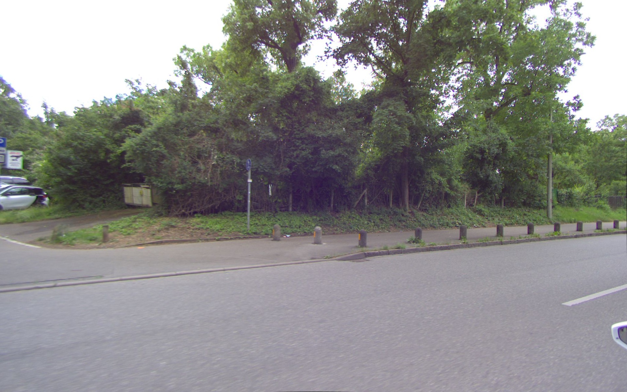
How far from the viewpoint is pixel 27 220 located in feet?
44.7

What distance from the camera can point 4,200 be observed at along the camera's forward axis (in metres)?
17.1

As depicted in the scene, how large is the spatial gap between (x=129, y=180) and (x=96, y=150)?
2.20 meters

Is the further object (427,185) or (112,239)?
(427,185)

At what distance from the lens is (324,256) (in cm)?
869

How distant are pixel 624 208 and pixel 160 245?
4329cm

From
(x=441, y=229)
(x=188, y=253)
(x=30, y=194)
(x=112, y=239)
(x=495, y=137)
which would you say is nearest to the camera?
(x=188, y=253)

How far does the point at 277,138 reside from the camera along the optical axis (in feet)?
45.9

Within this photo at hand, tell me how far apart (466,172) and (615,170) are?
41.2 metres

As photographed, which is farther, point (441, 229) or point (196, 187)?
point (441, 229)

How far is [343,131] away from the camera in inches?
514

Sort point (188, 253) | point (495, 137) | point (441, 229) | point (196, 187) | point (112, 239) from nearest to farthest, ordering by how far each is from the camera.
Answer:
point (188, 253) → point (112, 239) → point (196, 187) → point (441, 229) → point (495, 137)

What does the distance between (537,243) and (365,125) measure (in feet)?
25.2

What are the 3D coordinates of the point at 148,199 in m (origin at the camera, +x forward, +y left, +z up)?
(15.25, 7.94, -0.06)

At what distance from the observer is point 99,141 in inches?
604

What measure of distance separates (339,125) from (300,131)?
1.65m

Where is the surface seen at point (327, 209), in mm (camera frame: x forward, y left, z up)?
(15486, -565, -502)

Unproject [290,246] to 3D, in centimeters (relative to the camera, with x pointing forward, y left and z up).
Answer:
(968, 77, -138)

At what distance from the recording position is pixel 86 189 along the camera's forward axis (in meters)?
16.1

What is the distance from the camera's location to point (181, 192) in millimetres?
13655

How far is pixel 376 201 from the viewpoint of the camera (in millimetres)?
17676

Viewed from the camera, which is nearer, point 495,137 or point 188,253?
point 188,253

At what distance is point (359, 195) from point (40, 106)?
100 ft
